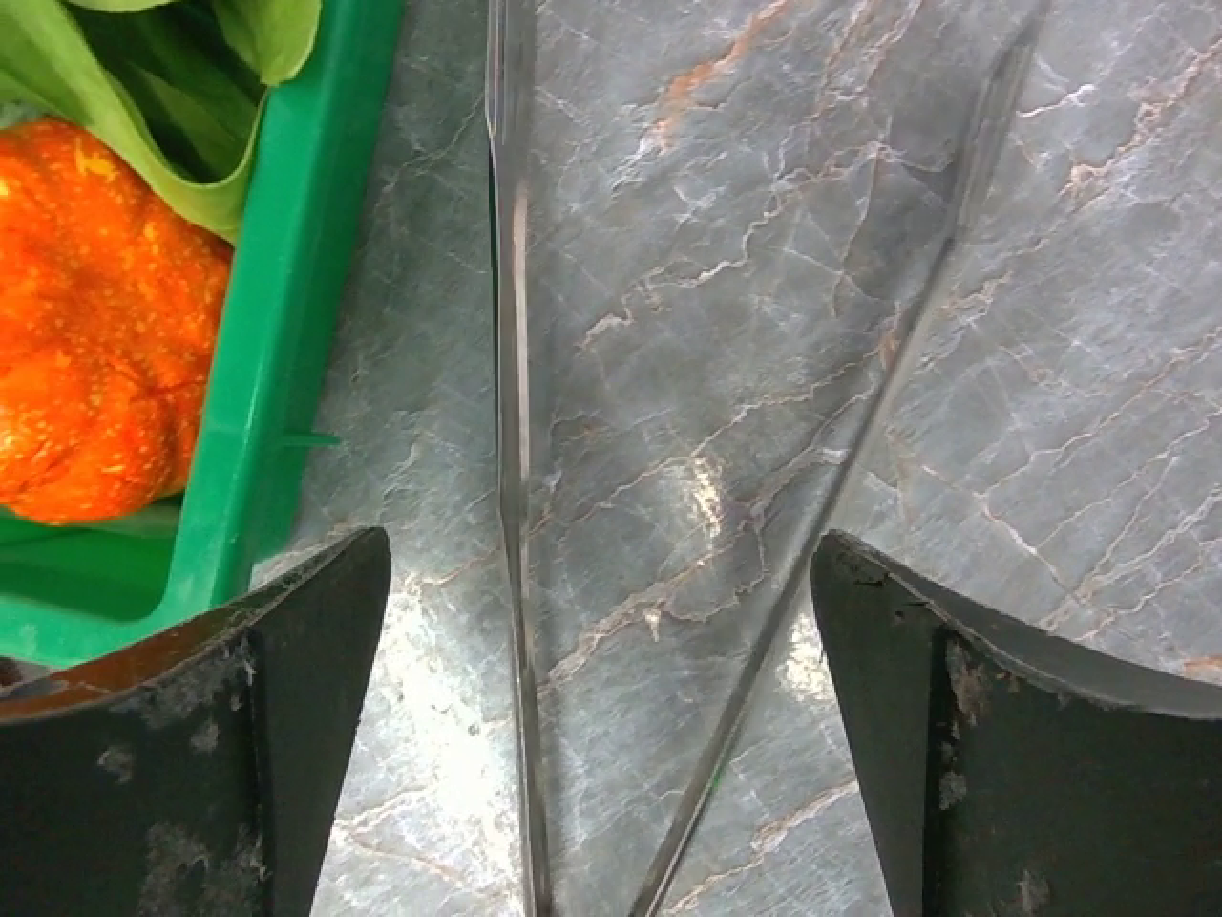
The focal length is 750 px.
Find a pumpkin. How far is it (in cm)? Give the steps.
Location: (111, 295)
Endpoints: (116, 157), (116, 516)
Apparent span = 516 - 157 = 359 px
Actual span ≈ 7.1 cm
Depth = focal length × actual span / apparent span = 750 × 7.1 / 359 = 14.8 cm
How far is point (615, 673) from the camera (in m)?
0.201
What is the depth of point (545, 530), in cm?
20.1
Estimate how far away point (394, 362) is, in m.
0.202
